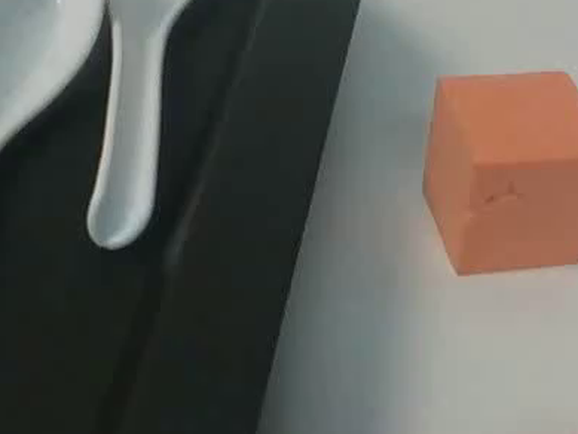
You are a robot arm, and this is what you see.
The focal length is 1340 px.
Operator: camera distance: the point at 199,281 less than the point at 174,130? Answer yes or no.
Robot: Yes.
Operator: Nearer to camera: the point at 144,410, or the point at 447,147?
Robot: The point at 144,410.
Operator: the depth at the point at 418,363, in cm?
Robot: 31.8cm.
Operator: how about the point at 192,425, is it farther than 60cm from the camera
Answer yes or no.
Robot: No.
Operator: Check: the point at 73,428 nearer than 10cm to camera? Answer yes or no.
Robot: No.
